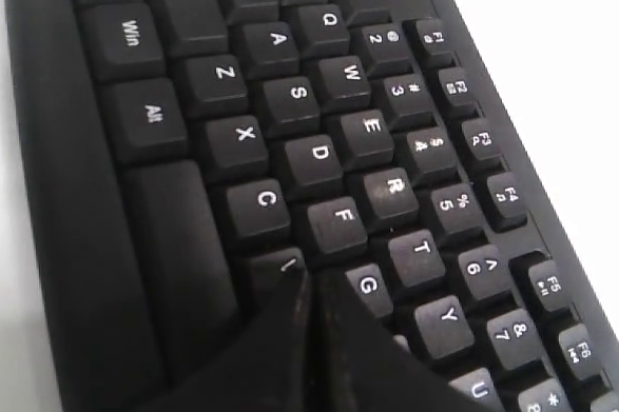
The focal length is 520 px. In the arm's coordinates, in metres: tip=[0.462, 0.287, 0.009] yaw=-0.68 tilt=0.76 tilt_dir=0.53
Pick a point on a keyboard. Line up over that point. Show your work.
Keyboard: at (292, 212)
Spot straight below the gripper: (306, 335)
Offset right in the image ≈ -0.003 m
Offset up in the image ≈ 0.032 m
Image right, in the arm's axes = (cos(yaw), sin(yaw)) = (cos(-0.68), sin(-0.68)) = (0.778, -0.629)
Image up, in the arm's axes = (-sin(yaw), cos(yaw)) = (0.629, 0.778)
Move = offset right × image right + offset up × image up = -0.003 × (0.778, -0.629) + 0.032 × (0.629, 0.778) = (0.018, 0.027) m
Target = tip + move = (0.462, 0.287) + (0.018, 0.027) = (0.480, 0.314) m
Distance to move = √(0.018² + 0.027²) = 0.032 m
Lined up to begin with (within 0.02 m)? 0.032 ≥ 0.02, so no
